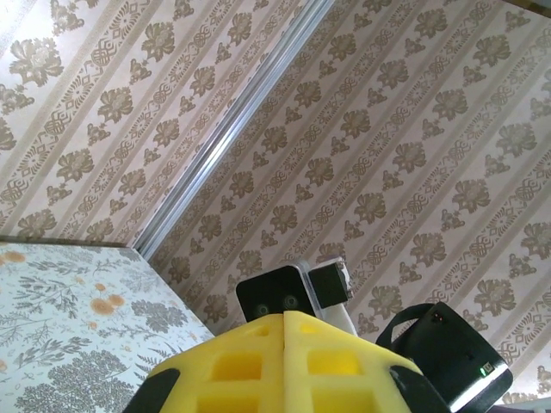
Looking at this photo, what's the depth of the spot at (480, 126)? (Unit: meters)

about 0.669 meters

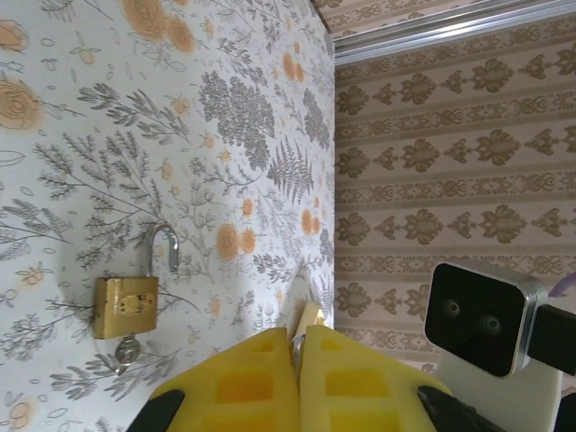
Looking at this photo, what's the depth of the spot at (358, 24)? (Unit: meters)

about 0.741 meters

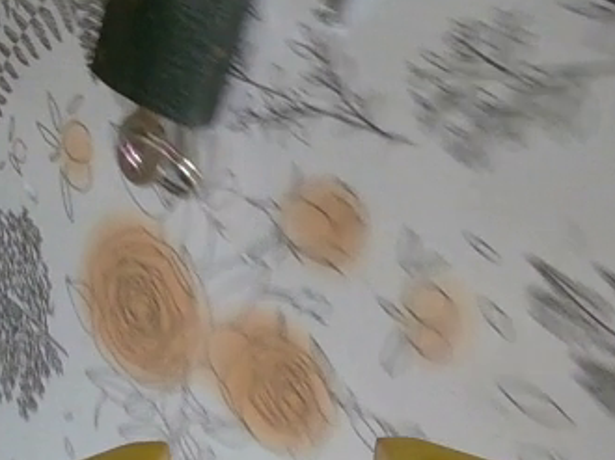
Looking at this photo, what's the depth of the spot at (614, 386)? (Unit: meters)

about 0.116 meters

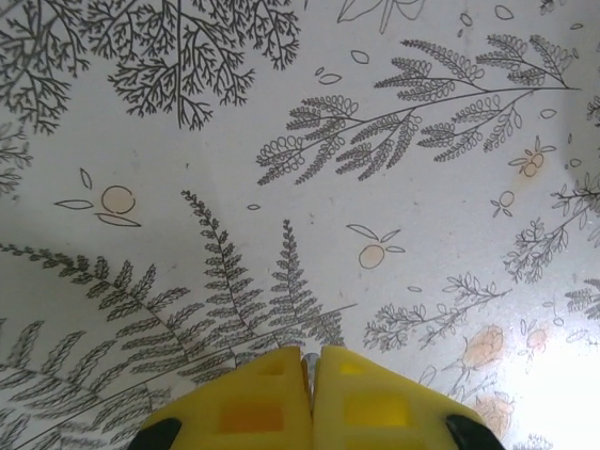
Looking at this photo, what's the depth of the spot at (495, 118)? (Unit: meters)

about 0.128 meters

